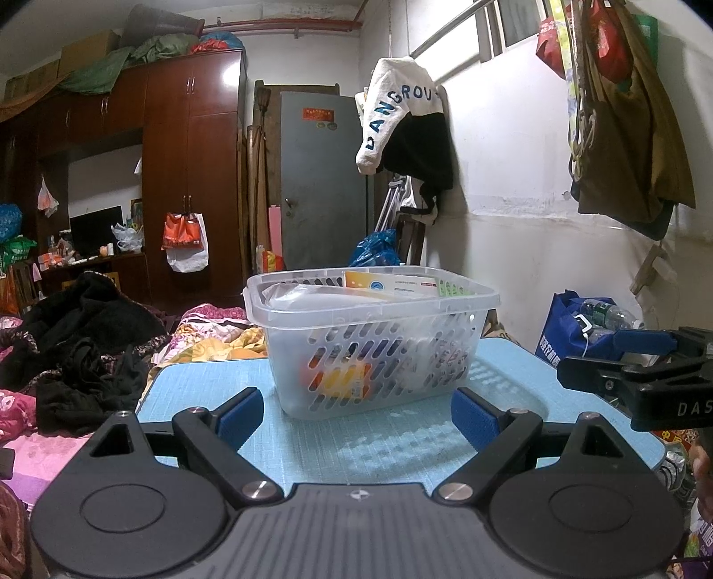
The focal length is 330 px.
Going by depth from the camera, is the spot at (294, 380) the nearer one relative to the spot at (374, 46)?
Yes
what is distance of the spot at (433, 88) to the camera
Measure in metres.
1.37m.
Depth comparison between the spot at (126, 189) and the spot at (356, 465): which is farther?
That's the spot at (126, 189).
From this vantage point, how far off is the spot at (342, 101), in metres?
Somewhere near 2.49m.
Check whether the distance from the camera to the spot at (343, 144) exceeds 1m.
Yes
